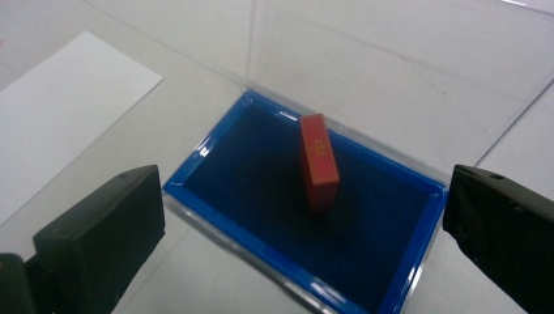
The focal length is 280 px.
### In this image, is pixel (x=92, y=144) over 0.12m away from the camera? Reply YES or NO.
YES

### In this image, is pixel (x=399, y=158) over 0.08m away from the camera? Reply YES or NO.
YES

### In this image, is pixel (x=506, y=166) over 0.1m away from the camera? Reply YES or NO.
YES

### In this image, is pixel (x=197, y=238) over 0.097m away from the camera? Reply YES or NO.
YES

### In this image, is pixel (x=315, y=141) over 0.05m away from the camera? Reply YES or NO.
YES

